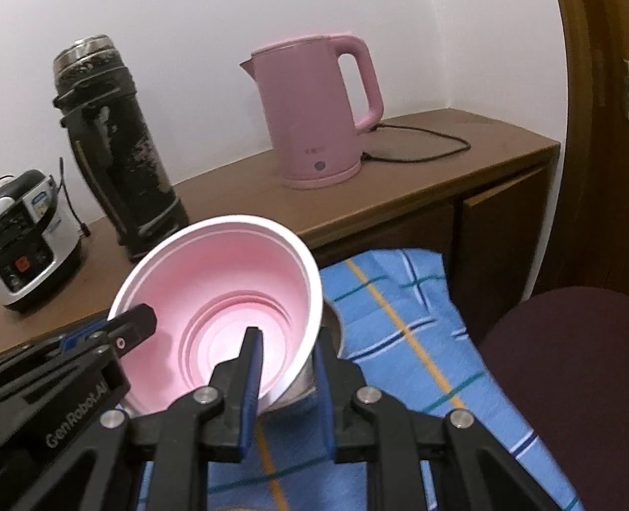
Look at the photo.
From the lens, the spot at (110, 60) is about twenty-seven centimetres away.
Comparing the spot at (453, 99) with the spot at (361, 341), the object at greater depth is the spot at (453, 99).
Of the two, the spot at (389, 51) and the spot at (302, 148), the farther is the spot at (389, 51).
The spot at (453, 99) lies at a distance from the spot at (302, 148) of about sixty-two centimetres.
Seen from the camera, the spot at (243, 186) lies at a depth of fifty-four centimetres.
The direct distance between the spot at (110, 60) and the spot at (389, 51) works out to sixty-six centimetres.
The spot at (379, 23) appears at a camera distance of sixty-one centimetres.
